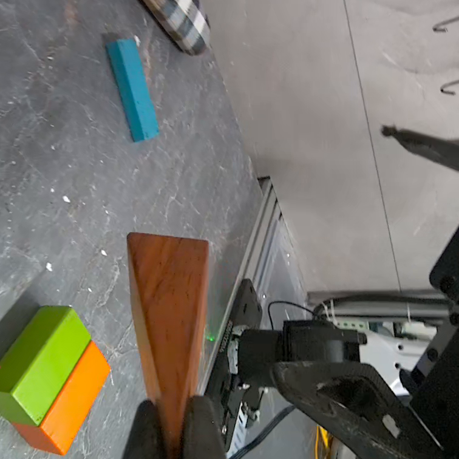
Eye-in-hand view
(1) Can I get the width of the green brick?
Solution: About 3.8 centimetres across.
(2) In this picture, how far from the camera is the green brick?
Solution: Maybe 22.7 centimetres.
